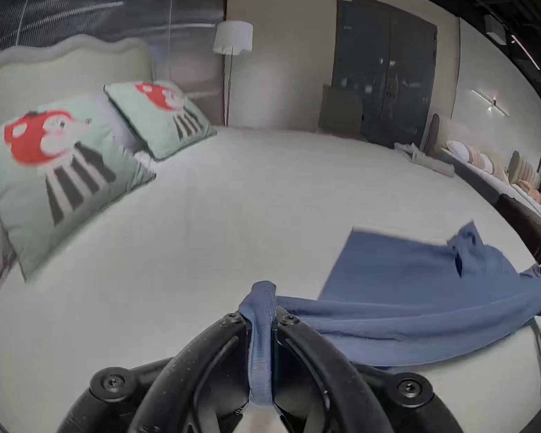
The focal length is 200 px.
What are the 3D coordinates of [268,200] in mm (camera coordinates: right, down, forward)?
(-5, -33, 405)

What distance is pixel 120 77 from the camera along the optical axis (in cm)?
67.2

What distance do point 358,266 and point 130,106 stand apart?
838 millimetres

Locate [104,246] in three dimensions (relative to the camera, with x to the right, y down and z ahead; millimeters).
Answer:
(-288, 49, 263)

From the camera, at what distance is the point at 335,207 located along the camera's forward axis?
399 mm

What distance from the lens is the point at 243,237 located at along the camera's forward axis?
0.31 meters

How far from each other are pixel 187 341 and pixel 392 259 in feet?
0.96

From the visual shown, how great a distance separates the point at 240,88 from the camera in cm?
217.3

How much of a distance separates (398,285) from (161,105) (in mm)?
885

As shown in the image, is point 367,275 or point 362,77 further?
point 362,77

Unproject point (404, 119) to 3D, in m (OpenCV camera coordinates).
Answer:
(1.849, -1.354, 2.116)

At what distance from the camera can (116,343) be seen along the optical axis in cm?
14.6

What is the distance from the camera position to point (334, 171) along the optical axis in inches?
22.32

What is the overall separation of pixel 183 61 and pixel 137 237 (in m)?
1.82

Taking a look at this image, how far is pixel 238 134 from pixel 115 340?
0.93 meters

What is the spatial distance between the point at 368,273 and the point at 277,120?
8.281 feet

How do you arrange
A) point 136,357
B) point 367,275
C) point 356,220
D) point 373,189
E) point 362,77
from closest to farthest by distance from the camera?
point 136,357, point 367,275, point 356,220, point 373,189, point 362,77

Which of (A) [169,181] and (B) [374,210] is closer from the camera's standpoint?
(B) [374,210]

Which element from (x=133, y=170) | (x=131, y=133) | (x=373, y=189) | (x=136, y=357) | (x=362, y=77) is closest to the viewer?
(x=136, y=357)

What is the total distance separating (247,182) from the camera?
46.6 centimetres

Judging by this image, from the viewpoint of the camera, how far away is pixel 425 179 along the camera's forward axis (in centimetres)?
63.7

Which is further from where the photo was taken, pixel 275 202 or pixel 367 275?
pixel 275 202

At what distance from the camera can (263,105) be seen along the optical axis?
7.498ft
